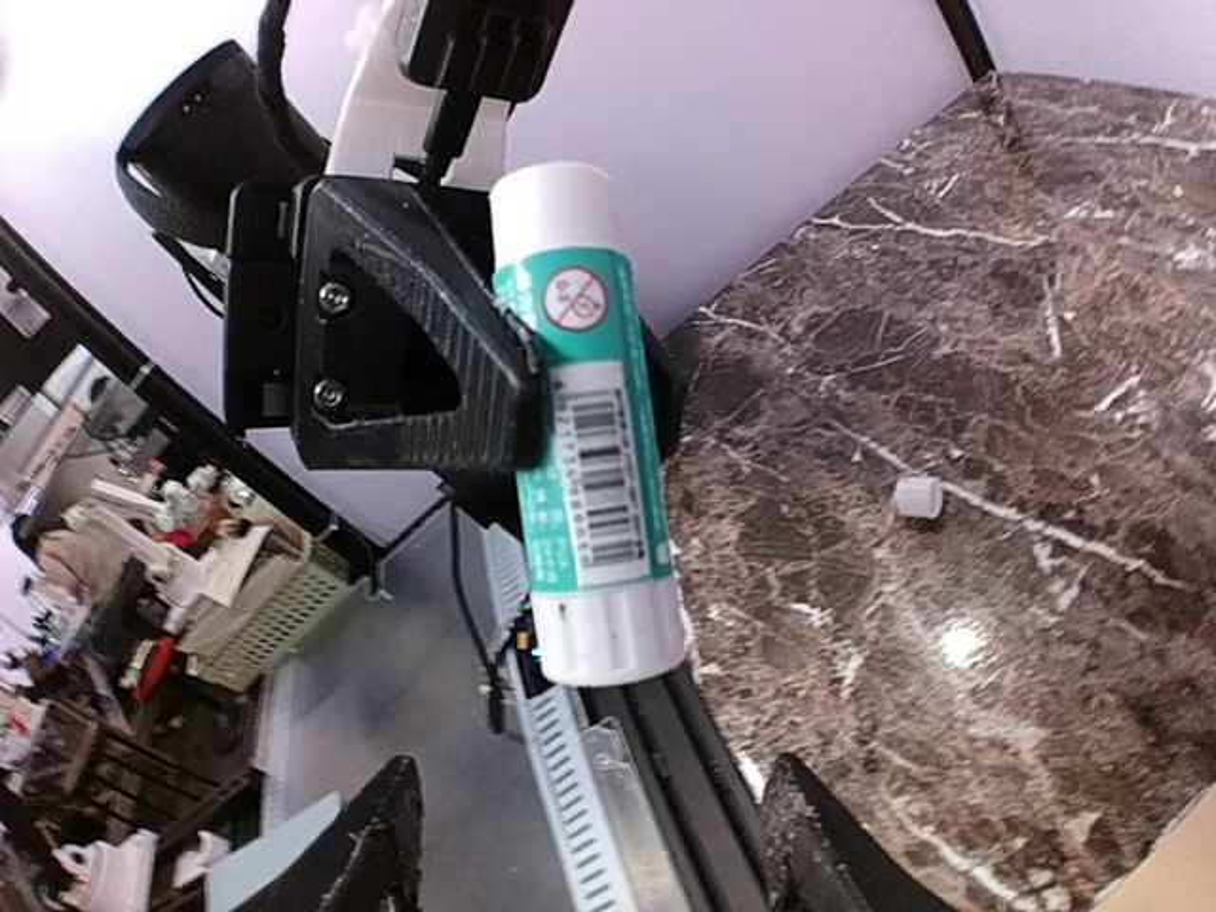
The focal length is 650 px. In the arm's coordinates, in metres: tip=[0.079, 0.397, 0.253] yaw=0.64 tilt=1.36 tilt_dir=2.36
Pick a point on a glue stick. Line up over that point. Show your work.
Glue stick: pixel (605, 589)
Going straight down, the gripper lands at: (900, 908)
Error right in the picture ≈ 0.016 m (as if seen from straight overhead; perspective puts the point's pixel left of the landing spot)
Error up in the picture ≈ 0.020 m
Picture right, in the arm's axes = (cos(yaw), sin(yaw)) = (cos(0.64), sin(0.64)) = (0.802, 0.597)
Picture up, in the arm's axes = (-sin(yaw), cos(yaw)) = (-0.597, 0.802)
Move = error right * picture right + error up * picture up = 0.016 * (0.802, 0.597) + 0.020 * (-0.597, 0.802) = (0.001, 0.026) m
Target = tip + move = (0.079, 0.397) + (0.001, 0.026) = (0.080, 0.423) m
Length of the move = sqrt(0.001^2 + 0.026^2) = 0.026 m
Lined up to begin with (within 0.02 m)? 0.026 >= 0.02, so no
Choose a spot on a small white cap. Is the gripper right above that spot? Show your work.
Small white cap: pixel (918, 494)
Going straight down, the gripper lands at: (900, 908)
Error right in the picture ≈ 0.074 m
Error up in the picture ≈ 0.212 m
Picture right, in the arm's axes = (cos(yaw), sin(yaw)) = (cos(0.64), sin(0.64)) = (0.802, 0.597)
Picture up, in the arm's axes = (-sin(yaw), cos(yaw)) = (-0.597, 0.802)
Move = error right * picture right + error up * picture up = 0.074 * (0.802, 0.597) + 0.212 * (-0.597, 0.802) = (-0.067, 0.214) m
Target = tip + move = (0.079, 0.397) + (-0.067, 0.214) = (0.012, 0.611) m
Length of the move = sqrt((-0.067)^2 + 0.214^2) = 0.224 m
Lined up (within 0.02 m)? 0.224 >= 0.02, so no
